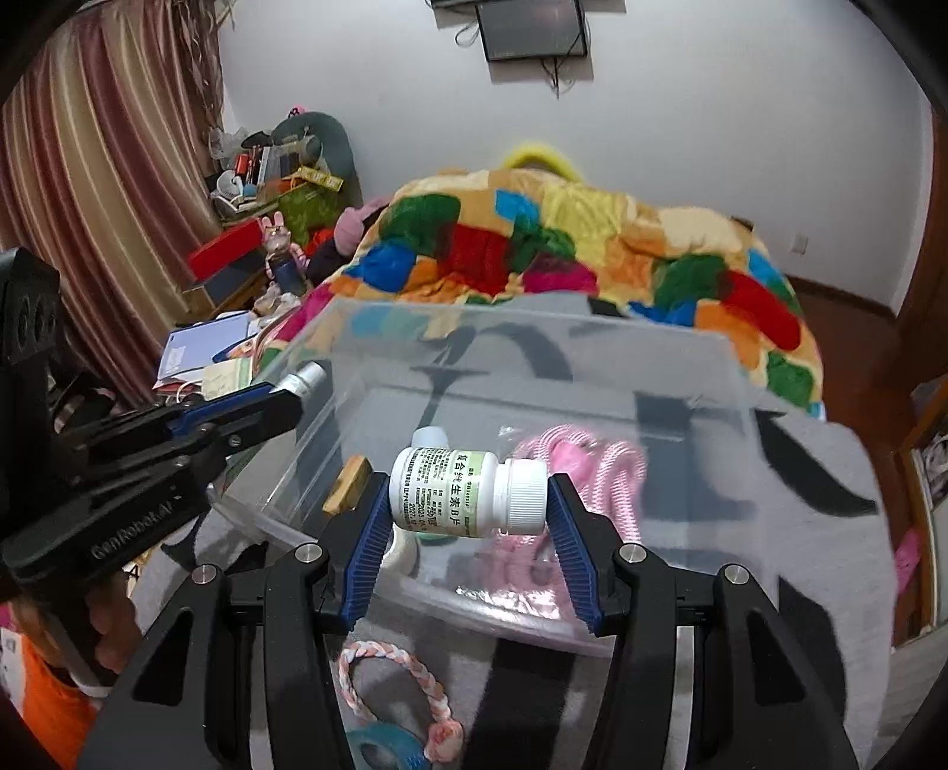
Find the true width of the white pill bottle.
1: 1.1 inches
2: 2.0 inches
1
Distance of the white pill bottle from the lens?
1: 1.5 inches
2: 0.9 inches
3: 2.5 inches
4: 4.1 inches
4
